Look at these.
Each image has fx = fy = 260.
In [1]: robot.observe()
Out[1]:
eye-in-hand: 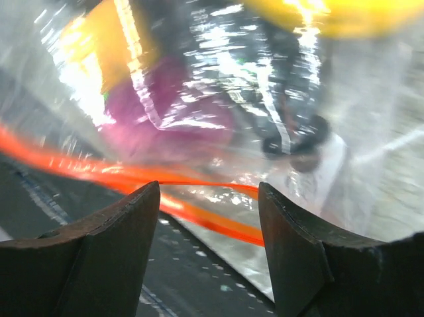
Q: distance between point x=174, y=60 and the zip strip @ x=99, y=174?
The distance from point x=174, y=60 to the zip strip @ x=99, y=174 is 11.0 centimeters.
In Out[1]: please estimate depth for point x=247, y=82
Point x=247, y=82 appears at a camera distance of 18.3 centimeters.
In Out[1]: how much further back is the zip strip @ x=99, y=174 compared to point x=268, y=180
Relative to point x=268, y=180, the zip strip @ x=99, y=174 is further back by 2.9 centimeters.
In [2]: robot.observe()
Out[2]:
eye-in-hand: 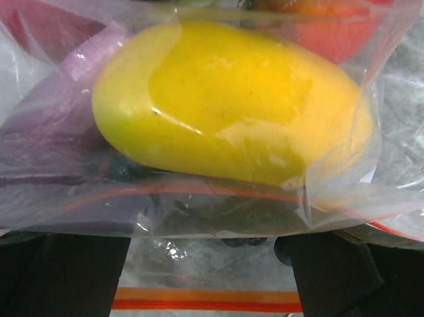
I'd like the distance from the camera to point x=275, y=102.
The range from the camera to point x=275, y=102 is 9.4 centimeters.
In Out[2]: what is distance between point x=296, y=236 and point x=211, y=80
Between point x=296, y=236 and point x=211, y=80, the distance is 7.8 centimeters.
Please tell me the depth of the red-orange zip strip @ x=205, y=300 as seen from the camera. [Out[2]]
Looking through the camera, the red-orange zip strip @ x=205, y=300 is about 16.4 centimeters away.
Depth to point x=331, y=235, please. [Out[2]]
From the lens, point x=331, y=235 is about 8.3 centimeters away.
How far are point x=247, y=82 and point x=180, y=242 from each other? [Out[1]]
The straight-line distance between point x=247, y=82 and point x=180, y=242 is 13.3 centimeters.
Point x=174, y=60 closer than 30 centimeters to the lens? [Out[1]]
yes
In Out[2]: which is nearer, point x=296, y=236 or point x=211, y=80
Comparing point x=296, y=236 and point x=211, y=80, the smaller distance from the camera belongs to point x=211, y=80.
